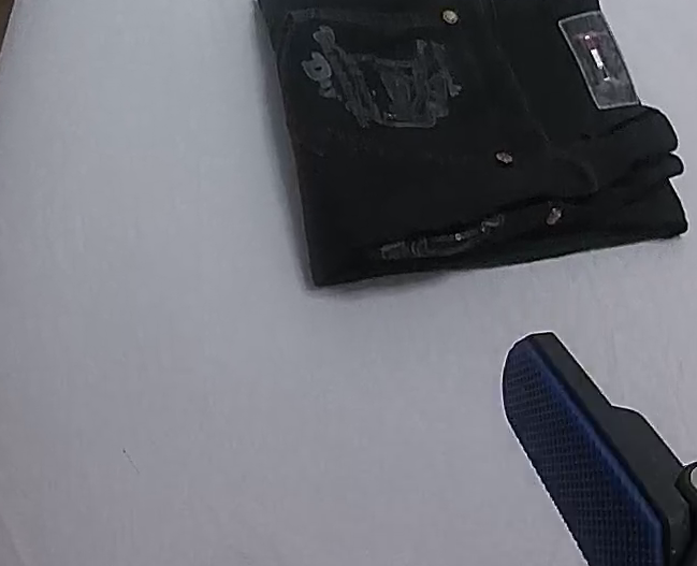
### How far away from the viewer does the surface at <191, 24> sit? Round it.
50 cm.

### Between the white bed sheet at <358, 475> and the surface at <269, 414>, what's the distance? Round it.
6 cm.

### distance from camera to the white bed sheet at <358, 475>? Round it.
33 cm.

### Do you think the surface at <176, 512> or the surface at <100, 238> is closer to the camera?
The surface at <176, 512>.

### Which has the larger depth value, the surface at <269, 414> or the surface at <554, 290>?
The surface at <554, 290>.

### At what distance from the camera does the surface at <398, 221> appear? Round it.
38 cm.

